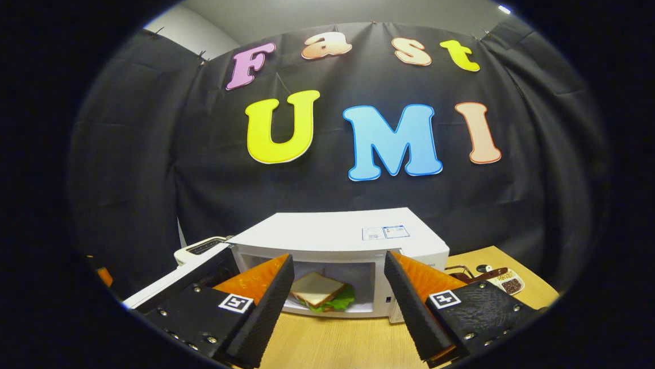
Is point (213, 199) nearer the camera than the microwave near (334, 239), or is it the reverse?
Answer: microwave near (334, 239)
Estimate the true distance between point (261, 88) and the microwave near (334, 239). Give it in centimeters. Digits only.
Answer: 76.9
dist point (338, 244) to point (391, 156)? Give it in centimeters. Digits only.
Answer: 44.5
